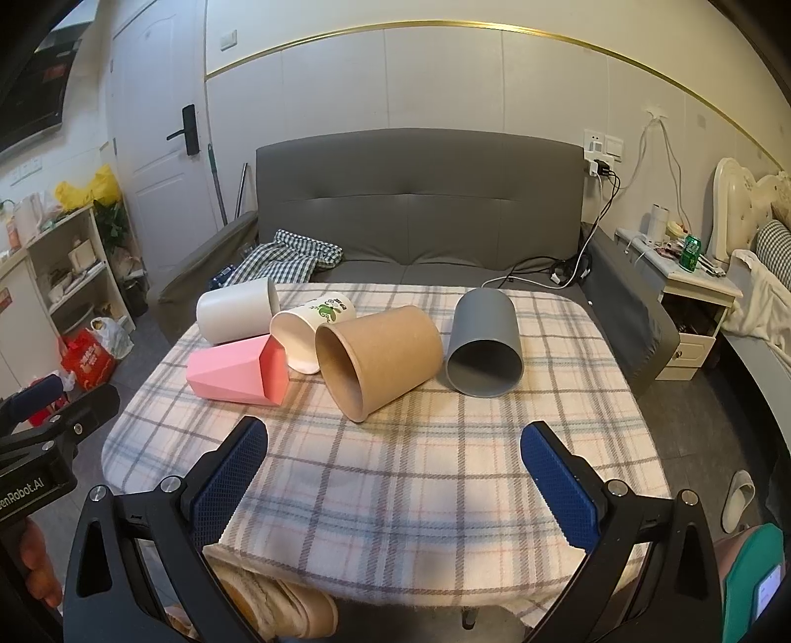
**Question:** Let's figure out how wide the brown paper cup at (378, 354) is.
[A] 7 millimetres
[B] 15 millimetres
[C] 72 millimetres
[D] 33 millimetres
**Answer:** [C]

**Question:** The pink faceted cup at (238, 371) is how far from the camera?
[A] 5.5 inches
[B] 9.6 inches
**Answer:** [B]

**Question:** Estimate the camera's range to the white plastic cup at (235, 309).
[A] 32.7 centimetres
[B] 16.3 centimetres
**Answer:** [A]

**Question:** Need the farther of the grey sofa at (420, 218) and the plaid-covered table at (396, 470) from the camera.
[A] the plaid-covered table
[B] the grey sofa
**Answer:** [B]

